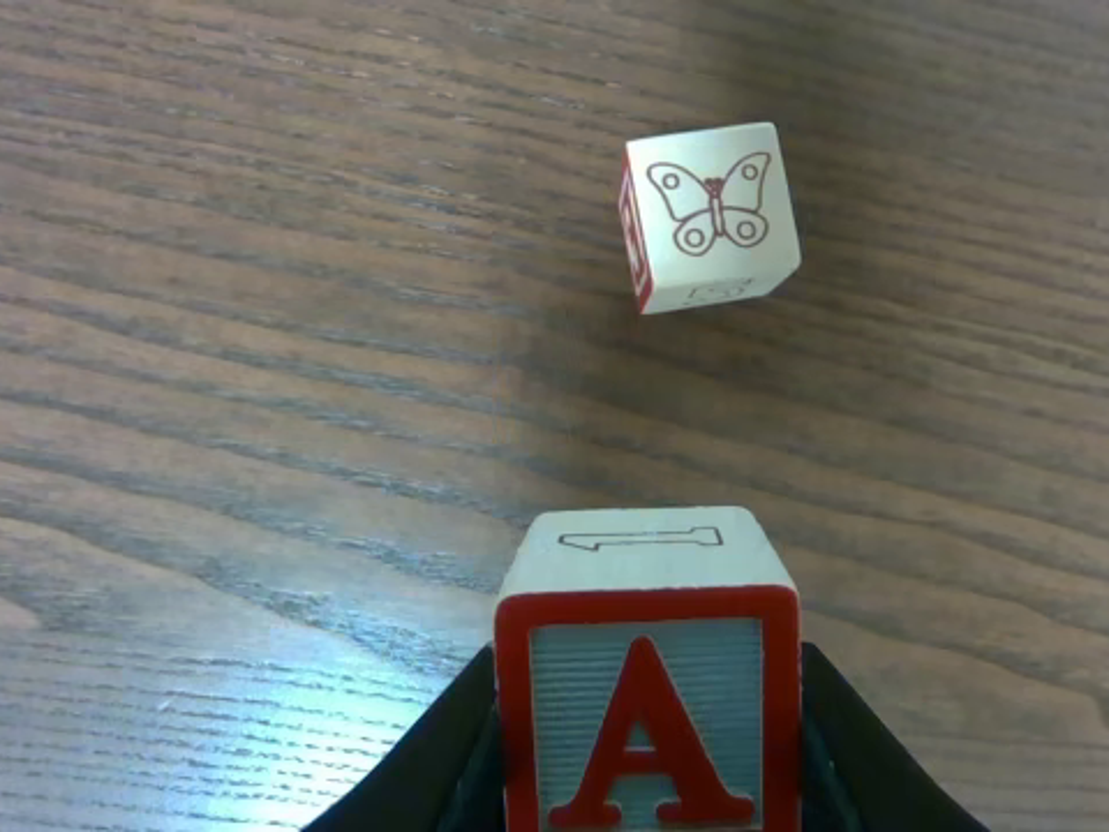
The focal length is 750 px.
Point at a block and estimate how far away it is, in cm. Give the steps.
Position in the image: (648, 604)
Endpoints: (497, 669), (798, 669)
Apparent span = 798 - 497 = 301 px
Real span ~ 3.0 cm
Depth = focal length * real span / apparent span = 750 * 3.0 / 301 = 7.5 cm
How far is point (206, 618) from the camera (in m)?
0.16
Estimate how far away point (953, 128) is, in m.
0.18
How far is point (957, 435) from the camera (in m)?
0.18
